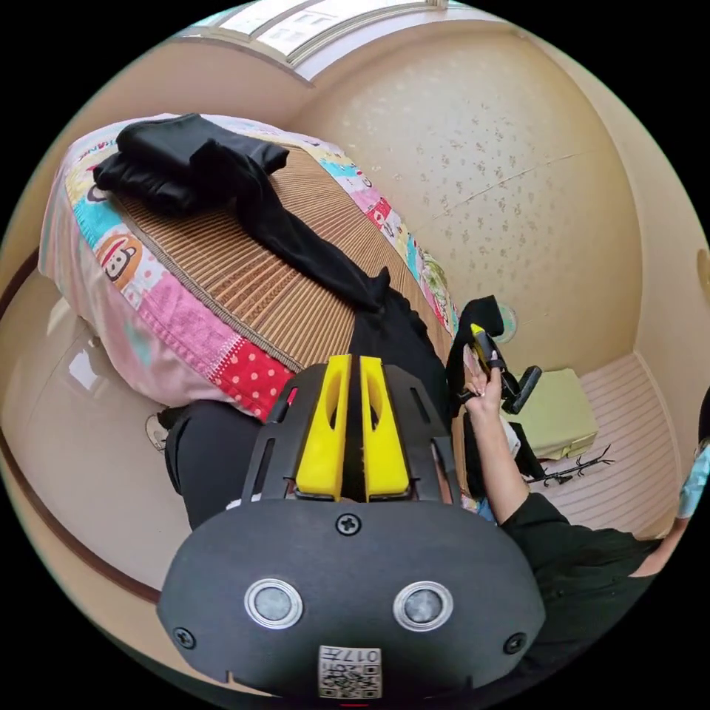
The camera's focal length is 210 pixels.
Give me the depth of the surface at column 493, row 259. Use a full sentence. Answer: Seen from the camera, the surface at column 493, row 259 lies at a depth of 1.43 m.
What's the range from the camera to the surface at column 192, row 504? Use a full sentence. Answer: The surface at column 192, row 504 has a depth from the camera of 0.15 m.
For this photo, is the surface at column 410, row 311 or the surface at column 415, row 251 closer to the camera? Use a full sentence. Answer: In the comparison between the surface at column 410, row 311 and the surface at column 415, row 251, the closer to the camera is the surface at column 410, row 311.
